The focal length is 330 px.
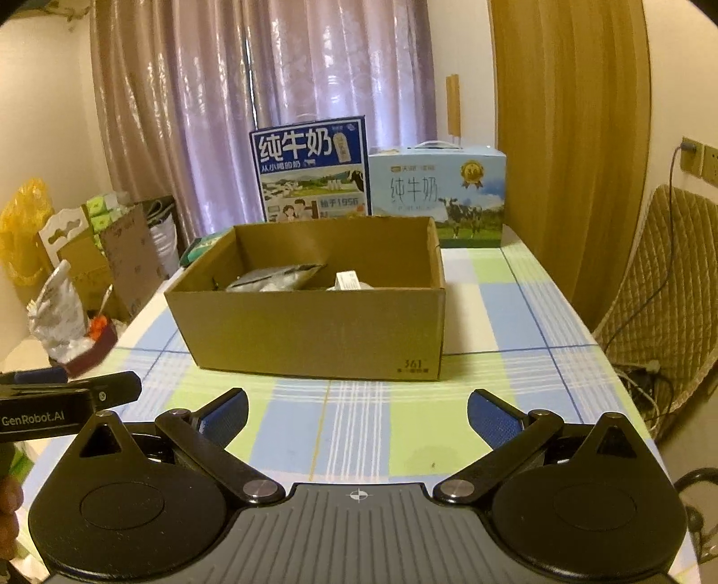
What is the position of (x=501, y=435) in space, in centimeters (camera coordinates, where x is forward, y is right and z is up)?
(9.7, 4.7, -4.1)

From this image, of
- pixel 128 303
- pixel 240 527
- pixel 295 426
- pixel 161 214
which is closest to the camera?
pixel 240 527

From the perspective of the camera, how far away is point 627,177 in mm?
656

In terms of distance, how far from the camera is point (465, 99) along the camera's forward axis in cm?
83.3

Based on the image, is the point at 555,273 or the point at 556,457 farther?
the point at 555,273

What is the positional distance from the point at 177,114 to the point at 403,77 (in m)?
1.115

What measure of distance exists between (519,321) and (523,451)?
1.470 feet

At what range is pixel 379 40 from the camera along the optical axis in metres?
1.130

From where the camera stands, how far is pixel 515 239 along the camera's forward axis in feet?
2.287

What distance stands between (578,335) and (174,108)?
184.4 cm

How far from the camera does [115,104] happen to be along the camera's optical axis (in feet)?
4.145

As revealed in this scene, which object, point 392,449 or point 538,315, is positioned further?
point 538,315

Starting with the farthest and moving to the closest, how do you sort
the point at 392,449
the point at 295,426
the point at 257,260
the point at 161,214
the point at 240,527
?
the point at 161,214 > the point at 257,260 > the point at 295,426 > the point at 392,449 > the point at 240,527

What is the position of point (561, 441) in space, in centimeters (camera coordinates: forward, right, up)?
(7.4, 5.5, -3.5)

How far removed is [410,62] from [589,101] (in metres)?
0.895

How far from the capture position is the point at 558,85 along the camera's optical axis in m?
0.556

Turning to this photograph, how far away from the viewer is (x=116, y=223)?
1.053 metres

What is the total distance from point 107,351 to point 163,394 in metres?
0.791

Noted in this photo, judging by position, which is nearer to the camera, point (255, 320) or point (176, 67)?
point (255, 320)

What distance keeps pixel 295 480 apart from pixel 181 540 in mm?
290

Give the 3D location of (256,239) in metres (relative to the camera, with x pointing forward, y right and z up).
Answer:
(0.545, -0.173, 0.120)

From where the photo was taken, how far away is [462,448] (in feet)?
1.019

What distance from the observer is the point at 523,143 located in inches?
25.78
